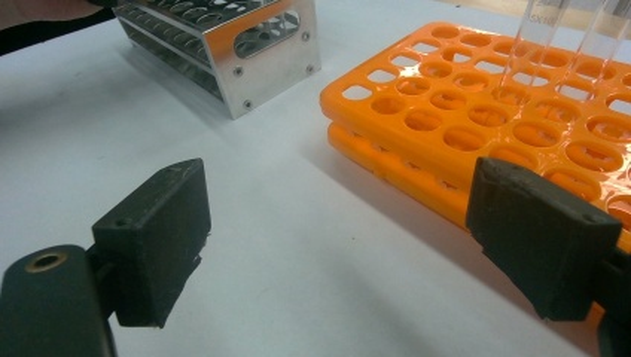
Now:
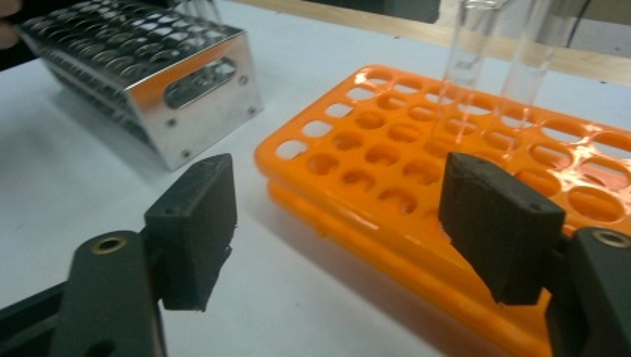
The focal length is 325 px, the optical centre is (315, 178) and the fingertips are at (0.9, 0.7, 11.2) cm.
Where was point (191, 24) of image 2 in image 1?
out of view
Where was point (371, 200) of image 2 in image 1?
[437, 136]
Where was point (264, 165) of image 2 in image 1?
[329, 105]
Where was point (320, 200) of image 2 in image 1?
[385, 137]
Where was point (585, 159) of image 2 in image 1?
out of view
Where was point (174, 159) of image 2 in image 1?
[237, 108]
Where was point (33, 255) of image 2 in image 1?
[112, 181]
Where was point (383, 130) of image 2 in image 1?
[448, 78]
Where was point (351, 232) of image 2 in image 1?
[412, 173]
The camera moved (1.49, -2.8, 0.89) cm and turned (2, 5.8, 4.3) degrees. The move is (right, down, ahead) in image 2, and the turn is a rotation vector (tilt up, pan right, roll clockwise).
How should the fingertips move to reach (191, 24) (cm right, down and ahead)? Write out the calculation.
Same point in image 1: out of view, so can't triangulate
Depth by eye ~ 26.7 cm
Right of the camera ~ -10.3 cm
Down from the camera ~ -12.8 cm
From the fingertips = (right, down, depth) - fingertips = (-10.3, -12.8, 26.7) - (0.9, 0.7, 11.2) = (-11.2, -13.5, 15.5) cm
Between the fingers? no
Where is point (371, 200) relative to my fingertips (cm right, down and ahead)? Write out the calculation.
Same point in image 1: (437, 136)
Lens distortion: small
With the camera's turn undone = (437, 136) rotated by (-2, -5.8, -4.3) degrees = (397, 141)
Disparity in y = 141 - 200 = -59 px
Pixels from centre = 141 - 178 = -37 px
Depth = (focal length * move down - pixels from centre * move ahead) / disparity = (325 * (-2.8) - (-37) * 0.89) / (-59) = (-910 - (-32.93)) / (-59) = -877.07 / (-59) = 14.9 cm
Right of the camera = (x - centre x) * depth / focal length = (371 - 315) * 14.9 / 325 = 2.6 cm
Down from the camera = (y - centre y) * depth / focal length = (200 - 178) * 14.9 / 325 = 1.0 cm
From the fingertips = (right, down, depth) - fingertips = (2.6, 1.0, 14.9) - (0.9, 0.7, 11.2) = (1.7, 0.3, 3.7) cm
Between the fingers? no
